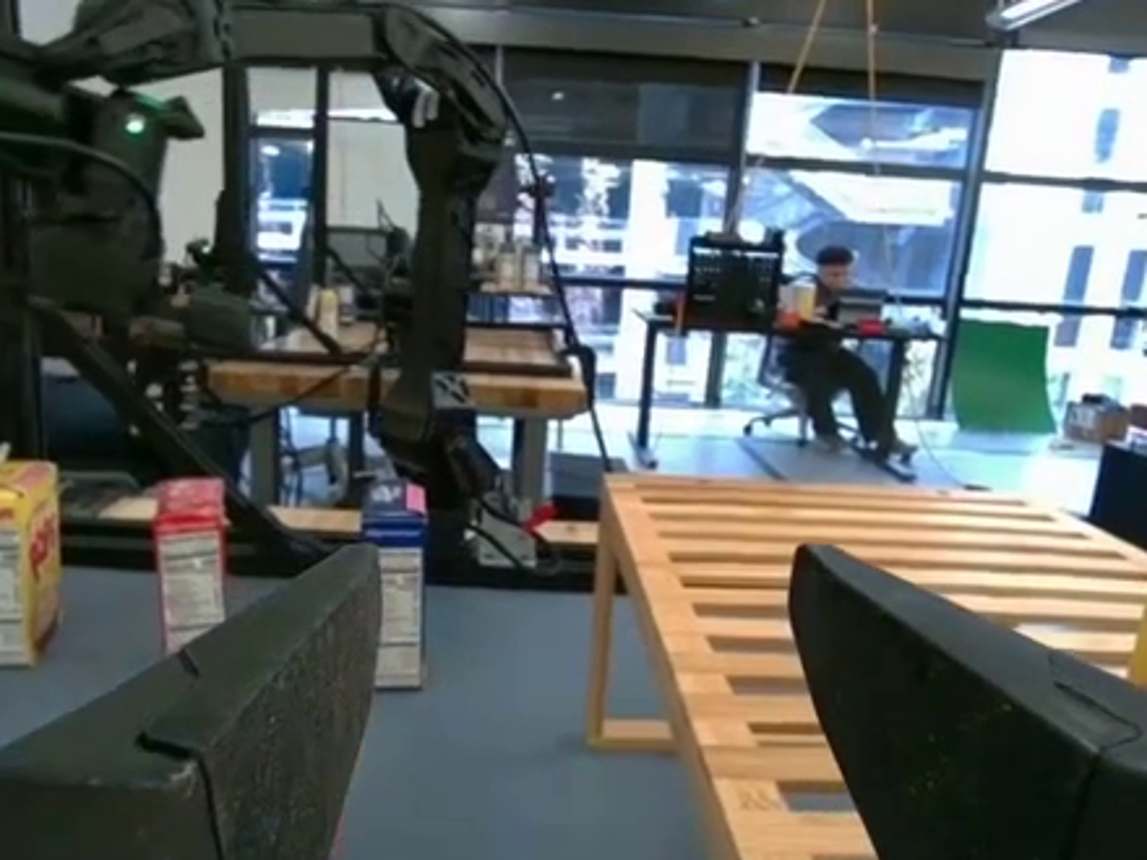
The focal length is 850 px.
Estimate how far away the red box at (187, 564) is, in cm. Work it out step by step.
Physical size ≈ 3.9 cm
Edges: (157, 564), (222, 564)
Size in the image = 222 − 157 = 65 px
Distance = focal length × physical size / size in the image = 850 × 3.9 / 65 = 51.0 cm
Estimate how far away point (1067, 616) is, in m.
0.332
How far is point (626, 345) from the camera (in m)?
4.405
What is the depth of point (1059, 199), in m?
4.245
